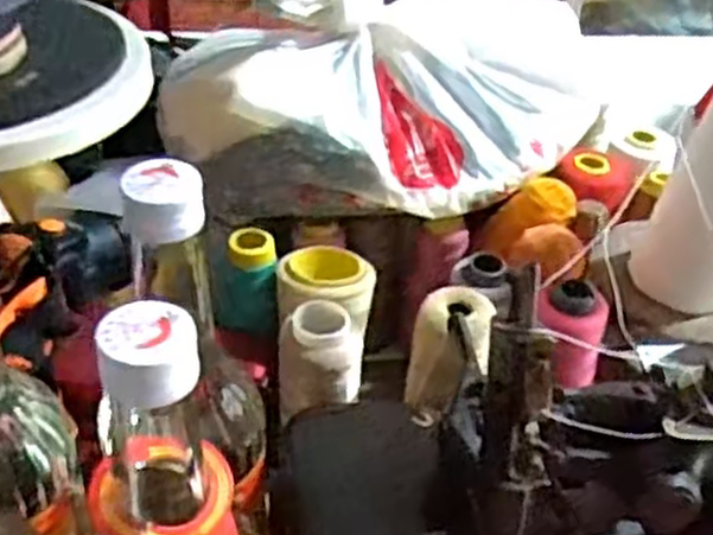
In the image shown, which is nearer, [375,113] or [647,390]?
[647,390]

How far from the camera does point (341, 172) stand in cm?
53.0

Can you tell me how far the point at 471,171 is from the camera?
1.829 feet

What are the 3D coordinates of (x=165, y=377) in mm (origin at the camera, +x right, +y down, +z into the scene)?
(-57, 33, 274)

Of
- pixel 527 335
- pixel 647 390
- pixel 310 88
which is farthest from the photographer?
pixel 310 88

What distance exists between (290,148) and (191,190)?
18.5cm

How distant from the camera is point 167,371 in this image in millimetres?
274

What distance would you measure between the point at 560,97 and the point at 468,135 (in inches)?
3.28

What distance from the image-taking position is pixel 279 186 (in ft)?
1.740

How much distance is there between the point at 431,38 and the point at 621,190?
0.551 feet

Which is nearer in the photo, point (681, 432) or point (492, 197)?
point (681, 432)

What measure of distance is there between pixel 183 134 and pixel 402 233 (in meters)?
0.147

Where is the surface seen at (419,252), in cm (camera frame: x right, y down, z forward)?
(4.0, -1.0, 58.0)

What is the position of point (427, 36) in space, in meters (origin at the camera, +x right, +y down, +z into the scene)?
(0.044, -0.143, 0.577)

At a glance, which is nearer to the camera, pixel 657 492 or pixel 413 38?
pixel 657 492

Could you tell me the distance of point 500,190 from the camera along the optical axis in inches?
22.32

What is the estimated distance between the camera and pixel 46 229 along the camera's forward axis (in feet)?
1.694

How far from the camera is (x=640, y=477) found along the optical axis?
0.338 m

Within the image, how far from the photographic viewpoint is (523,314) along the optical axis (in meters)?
0.321

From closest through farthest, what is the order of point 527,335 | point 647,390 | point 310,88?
1. point 527,335
2. point 647,390
3. point 310,88

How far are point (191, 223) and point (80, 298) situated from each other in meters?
0.193

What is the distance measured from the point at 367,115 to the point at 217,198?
104 millimetres

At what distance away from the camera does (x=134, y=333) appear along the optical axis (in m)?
0.275
